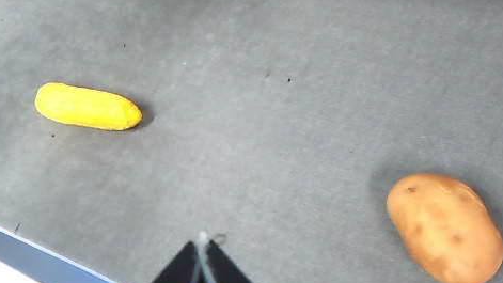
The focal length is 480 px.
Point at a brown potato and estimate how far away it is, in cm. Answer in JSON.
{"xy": [445, 229], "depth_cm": 33.8}
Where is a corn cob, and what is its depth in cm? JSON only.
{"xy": [89, 107], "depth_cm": 51.3}
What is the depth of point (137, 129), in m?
0.530
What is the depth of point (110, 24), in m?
0.611
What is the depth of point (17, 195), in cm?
54.4
